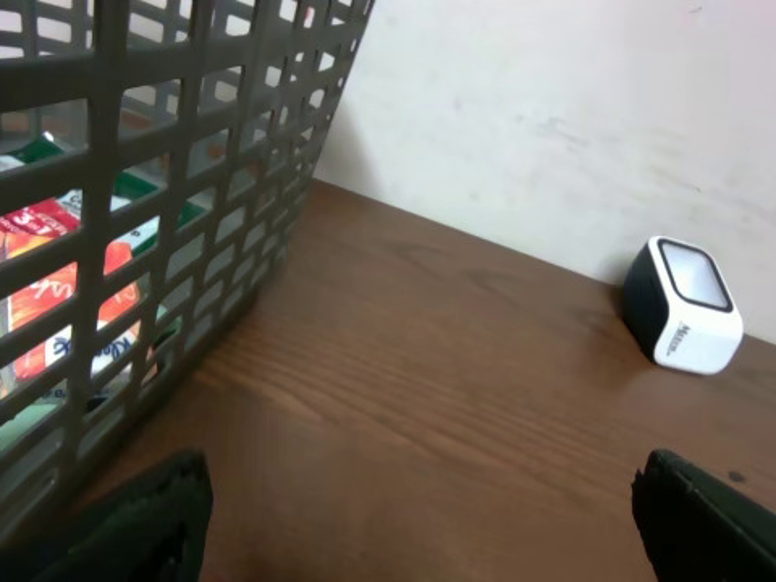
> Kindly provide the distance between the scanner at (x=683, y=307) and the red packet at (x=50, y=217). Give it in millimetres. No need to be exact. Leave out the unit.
496
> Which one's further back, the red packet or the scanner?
scanner
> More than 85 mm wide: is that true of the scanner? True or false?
True
